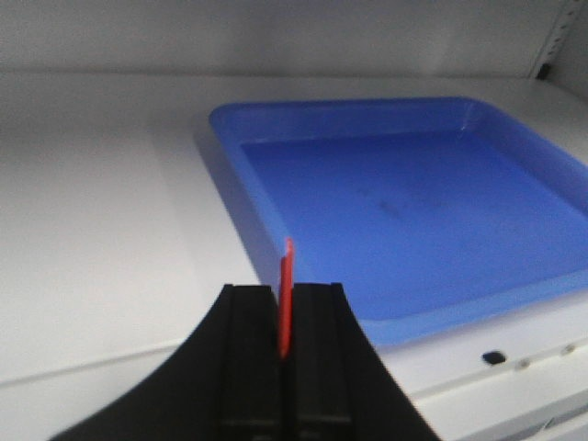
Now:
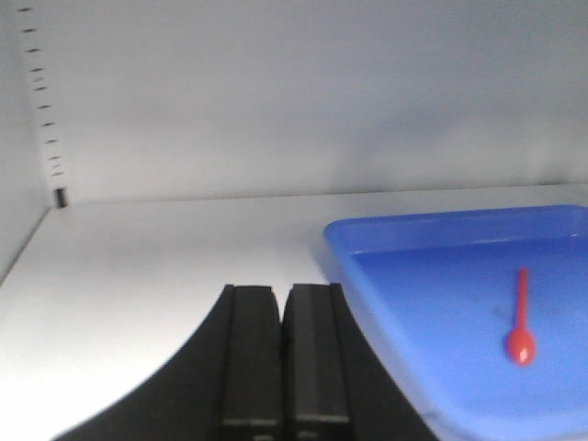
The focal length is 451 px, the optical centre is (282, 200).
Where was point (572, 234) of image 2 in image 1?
[461, 128]
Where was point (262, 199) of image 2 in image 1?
[137, 77]
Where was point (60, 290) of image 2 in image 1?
out of view
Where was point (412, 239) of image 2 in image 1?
[305, 129]
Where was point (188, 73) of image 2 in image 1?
out of view
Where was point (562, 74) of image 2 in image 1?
out of view
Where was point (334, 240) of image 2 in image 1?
[221, 128]
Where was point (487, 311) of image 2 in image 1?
[374, 206]
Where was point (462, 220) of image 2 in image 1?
[358, 110]
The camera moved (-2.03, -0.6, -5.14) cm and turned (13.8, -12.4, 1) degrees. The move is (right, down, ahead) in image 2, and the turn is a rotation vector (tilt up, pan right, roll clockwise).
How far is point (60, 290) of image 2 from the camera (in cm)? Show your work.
In image 1: out of view, so can't triangulate
Depth ≈ 39.3 cm
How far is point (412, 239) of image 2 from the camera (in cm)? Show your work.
In image 1: (305, 129)
Lens distortion: small
Corrected for the turn = (305, 129) rotated by (-13.8, 12.4, -1) degrees = (405, 237)
Shift in x = 405 − 412 = -7 px, too small to triangulate
Depth ≈ 46.9 cm
